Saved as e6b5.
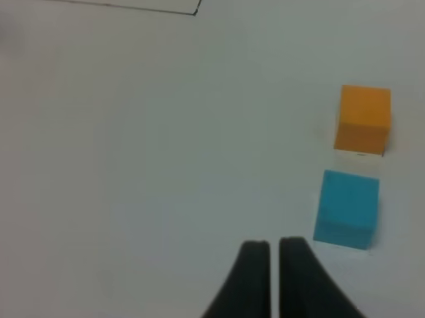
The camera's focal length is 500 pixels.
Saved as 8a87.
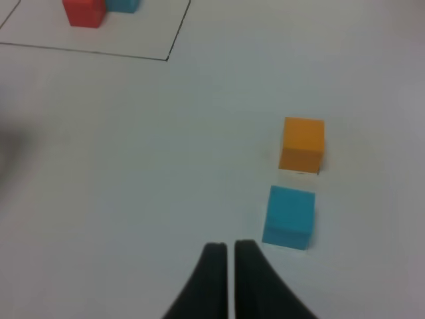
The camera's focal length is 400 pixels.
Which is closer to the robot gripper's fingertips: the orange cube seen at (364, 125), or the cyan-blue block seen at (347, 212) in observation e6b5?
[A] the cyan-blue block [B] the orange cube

A

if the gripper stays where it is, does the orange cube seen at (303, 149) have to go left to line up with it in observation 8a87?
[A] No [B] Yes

B

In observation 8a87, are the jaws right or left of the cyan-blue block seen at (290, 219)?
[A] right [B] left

B

